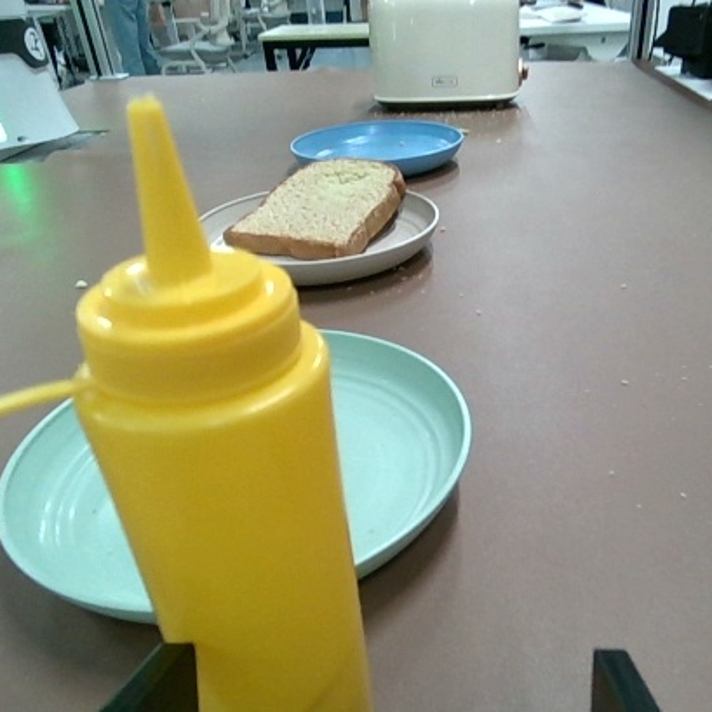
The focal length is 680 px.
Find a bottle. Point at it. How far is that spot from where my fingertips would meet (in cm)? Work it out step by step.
Where the fingertips would meet: pixel (400, 662), depth ≈ 16.4 cm
Bottle: pixel (202, 397), depth ≈ 11.1 cm
Ahead = object depth - fingertip depth = 11.1 - 16.4 = -5.3 cm
Right of the fingertips ≈ -2.9 cm
Down from the fingertips ≈ -6.3 cm
Distance = √(ahead² + right² + down²) = √((-5.3)² + (-2.9)² + (-6.3)²) = 8.7 cm
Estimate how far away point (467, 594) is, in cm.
25.4
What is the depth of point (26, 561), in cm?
23.6
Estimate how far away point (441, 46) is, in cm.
96.9
